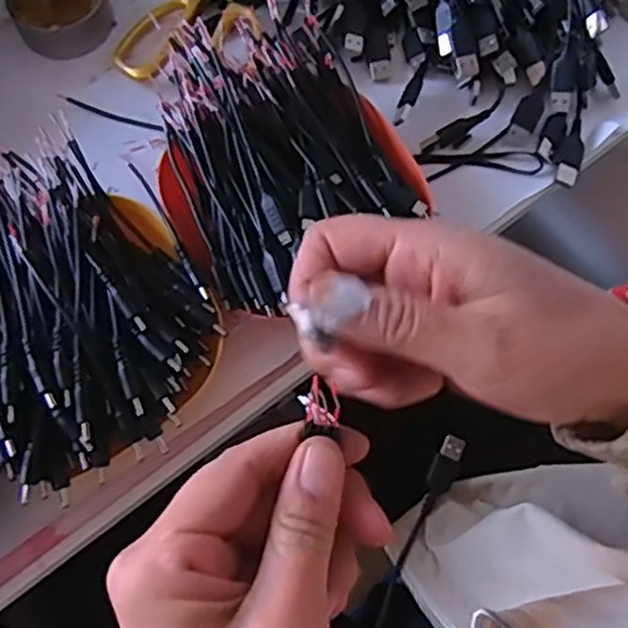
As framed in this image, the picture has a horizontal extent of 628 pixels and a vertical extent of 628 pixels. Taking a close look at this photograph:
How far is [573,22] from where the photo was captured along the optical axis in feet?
1.482

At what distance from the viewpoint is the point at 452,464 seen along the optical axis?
442 millimetres

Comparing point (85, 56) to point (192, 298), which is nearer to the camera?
point (192, 298)

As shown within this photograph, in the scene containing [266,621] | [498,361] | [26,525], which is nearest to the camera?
[266,621]

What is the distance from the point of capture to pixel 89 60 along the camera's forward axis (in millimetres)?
488

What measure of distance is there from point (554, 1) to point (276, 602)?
401mm

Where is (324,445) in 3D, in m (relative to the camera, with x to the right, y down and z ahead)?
(0.003, 0.042, 0.239)

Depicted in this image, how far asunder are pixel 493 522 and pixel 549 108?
25.3 cm

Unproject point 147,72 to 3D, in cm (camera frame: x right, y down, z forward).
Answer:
(-10.9, -15.8, 47.3)

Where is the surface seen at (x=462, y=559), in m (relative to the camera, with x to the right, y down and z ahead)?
(0.082, 0.136, 0.416)

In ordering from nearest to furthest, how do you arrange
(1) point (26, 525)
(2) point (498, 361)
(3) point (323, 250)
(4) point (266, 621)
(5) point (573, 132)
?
(4) point (266, 621), (2) point (498, 361), (3) point (323, 250), (1) point (26, 525), (5) point (573, 132)

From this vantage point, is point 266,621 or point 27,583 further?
point 27,583

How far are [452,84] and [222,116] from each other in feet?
0.527

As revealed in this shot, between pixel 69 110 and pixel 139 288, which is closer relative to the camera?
pixel 139 288

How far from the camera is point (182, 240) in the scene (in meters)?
0.398

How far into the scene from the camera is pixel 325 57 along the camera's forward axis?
42.4 cm

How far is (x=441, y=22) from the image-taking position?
46.0 centimetres

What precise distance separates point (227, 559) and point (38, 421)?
165mm

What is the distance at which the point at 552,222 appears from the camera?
0.736 metres

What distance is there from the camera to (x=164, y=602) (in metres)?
0.209

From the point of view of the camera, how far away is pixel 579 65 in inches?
17.70

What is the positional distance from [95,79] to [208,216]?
0.153 meters

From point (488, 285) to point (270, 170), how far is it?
18.1cm
